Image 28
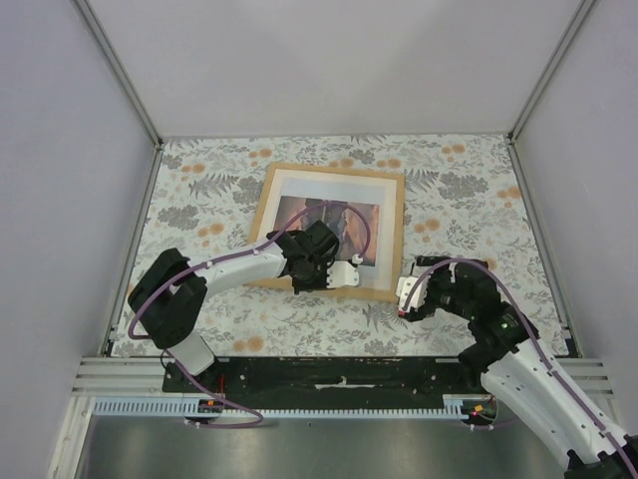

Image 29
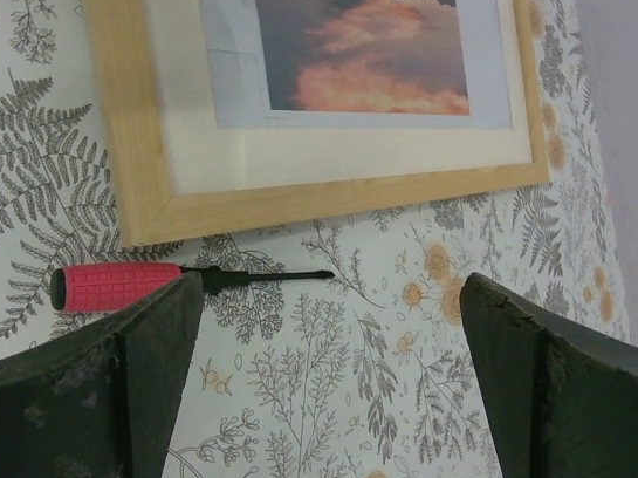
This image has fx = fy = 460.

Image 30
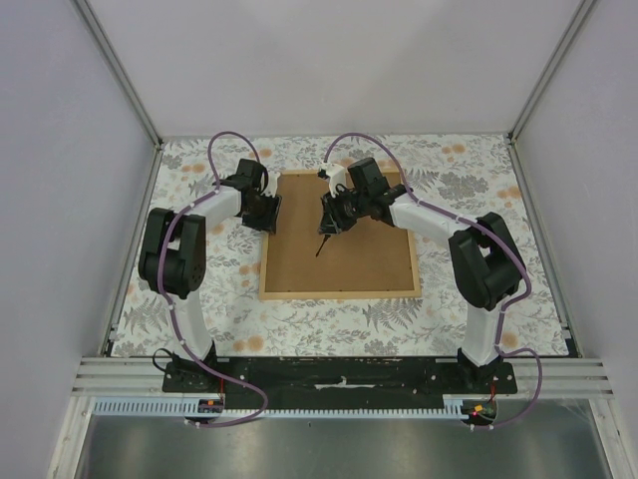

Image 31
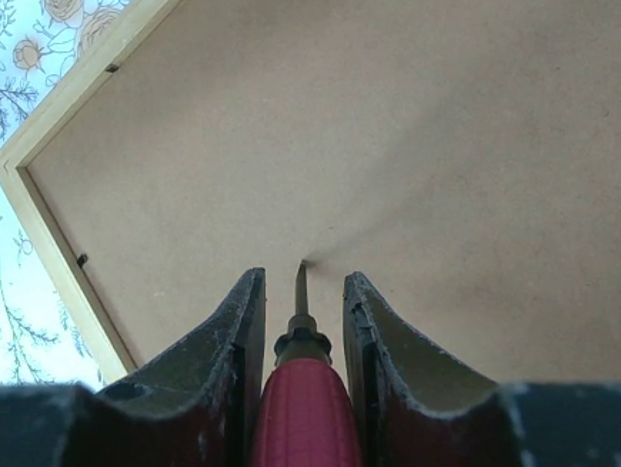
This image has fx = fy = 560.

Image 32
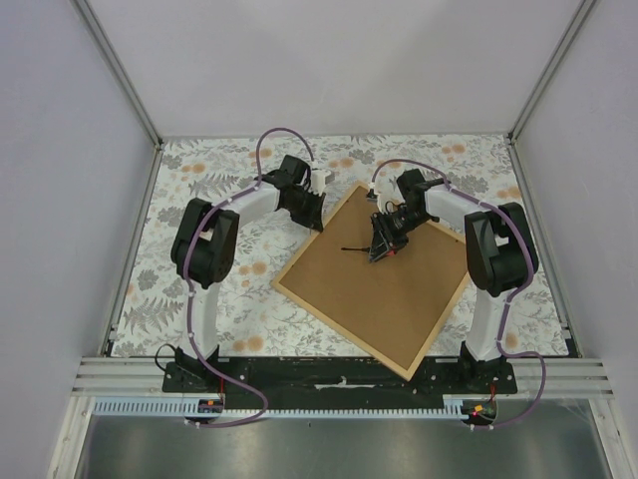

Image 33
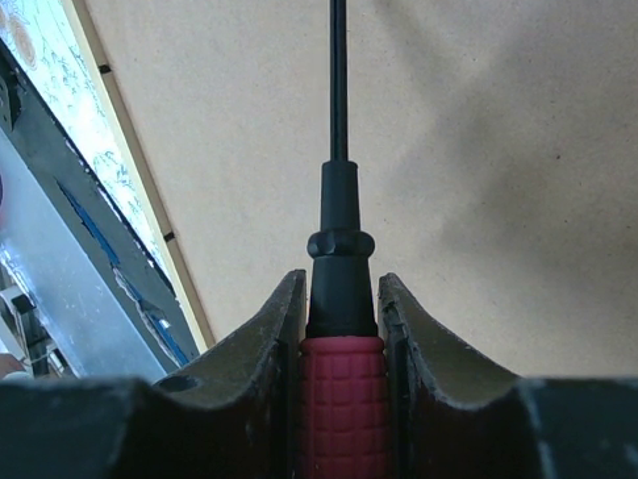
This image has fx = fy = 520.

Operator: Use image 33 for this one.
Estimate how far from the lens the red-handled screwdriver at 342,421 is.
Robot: About 103 mm.
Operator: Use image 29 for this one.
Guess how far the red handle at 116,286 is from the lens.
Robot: About 210 mm.
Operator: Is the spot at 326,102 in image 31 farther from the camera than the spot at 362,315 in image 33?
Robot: Yep.
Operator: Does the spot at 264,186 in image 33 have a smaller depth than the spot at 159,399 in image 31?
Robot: Nope.
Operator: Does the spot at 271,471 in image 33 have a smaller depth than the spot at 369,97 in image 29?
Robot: Yep.
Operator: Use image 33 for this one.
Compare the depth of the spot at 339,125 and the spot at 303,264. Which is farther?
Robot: The spot at 303,264.
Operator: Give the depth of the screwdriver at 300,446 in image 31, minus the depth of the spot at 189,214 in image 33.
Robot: -190 mm.
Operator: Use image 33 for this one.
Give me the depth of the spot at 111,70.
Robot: About 273 mm.
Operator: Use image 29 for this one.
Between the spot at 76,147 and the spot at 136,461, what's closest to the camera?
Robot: The spot at 136,461.
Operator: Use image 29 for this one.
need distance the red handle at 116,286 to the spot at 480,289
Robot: About 159 mm.
